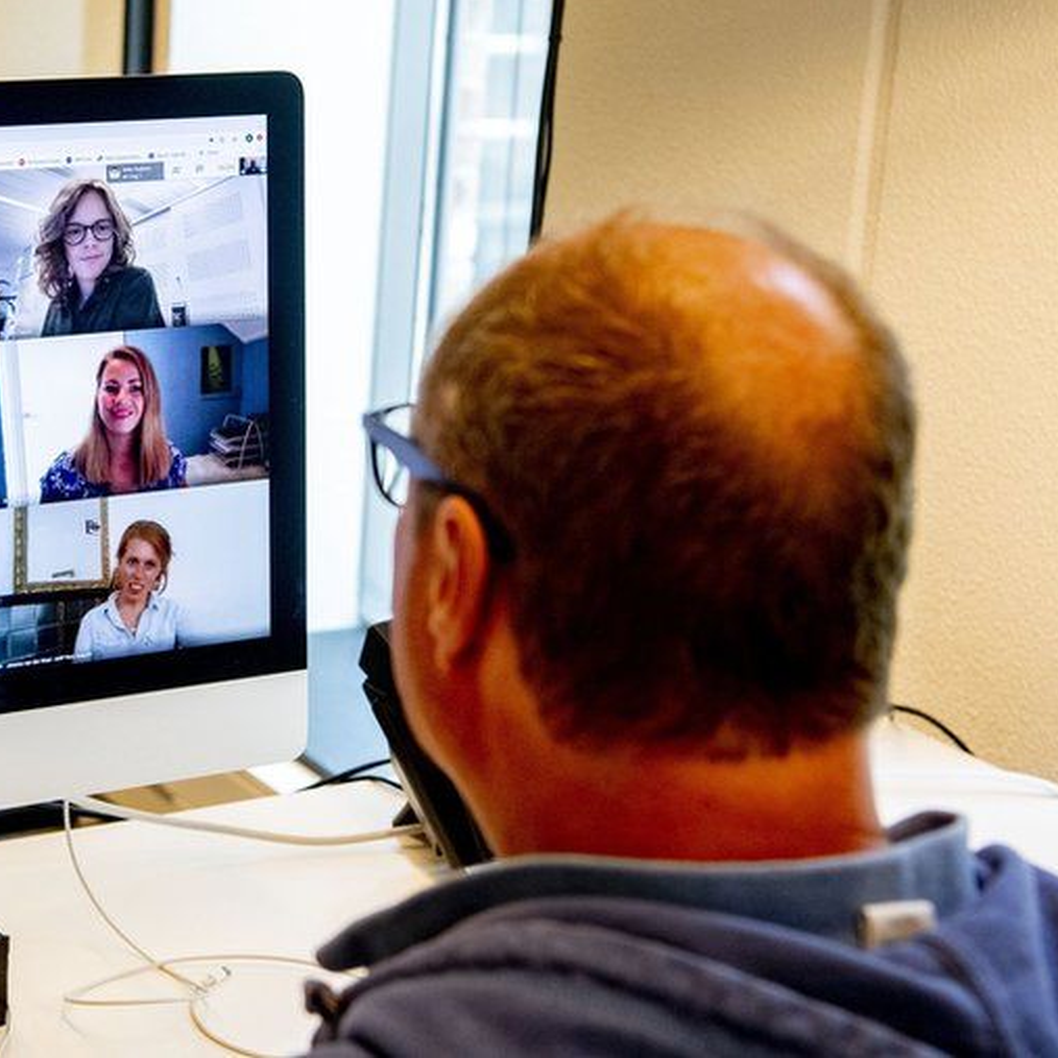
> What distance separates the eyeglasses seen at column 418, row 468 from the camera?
Roughly 1.40 m
